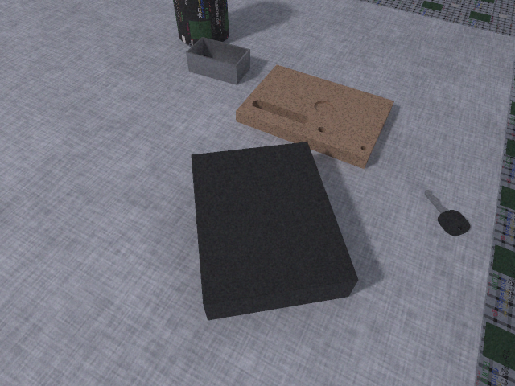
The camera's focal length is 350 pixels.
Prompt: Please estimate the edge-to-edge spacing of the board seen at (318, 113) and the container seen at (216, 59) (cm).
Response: 3.4

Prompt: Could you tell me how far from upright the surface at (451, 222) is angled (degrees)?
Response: 90

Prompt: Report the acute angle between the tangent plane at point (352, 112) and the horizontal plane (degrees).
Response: 0

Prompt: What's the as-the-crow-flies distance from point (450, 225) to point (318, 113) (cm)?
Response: 17.8

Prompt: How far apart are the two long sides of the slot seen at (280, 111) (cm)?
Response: 1.4

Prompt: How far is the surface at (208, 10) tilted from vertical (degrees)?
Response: 0

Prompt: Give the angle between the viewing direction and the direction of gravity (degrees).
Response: 37

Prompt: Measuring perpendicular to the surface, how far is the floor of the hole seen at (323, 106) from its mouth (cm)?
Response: 0.4

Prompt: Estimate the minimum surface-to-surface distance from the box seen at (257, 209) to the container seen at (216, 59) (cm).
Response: 14.8

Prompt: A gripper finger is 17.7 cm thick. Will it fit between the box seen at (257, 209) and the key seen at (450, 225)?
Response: No.

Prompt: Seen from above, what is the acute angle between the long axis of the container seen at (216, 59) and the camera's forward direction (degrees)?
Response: 67

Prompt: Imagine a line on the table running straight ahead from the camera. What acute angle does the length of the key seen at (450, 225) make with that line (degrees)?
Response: 23

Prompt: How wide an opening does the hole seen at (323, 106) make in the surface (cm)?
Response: 2.3

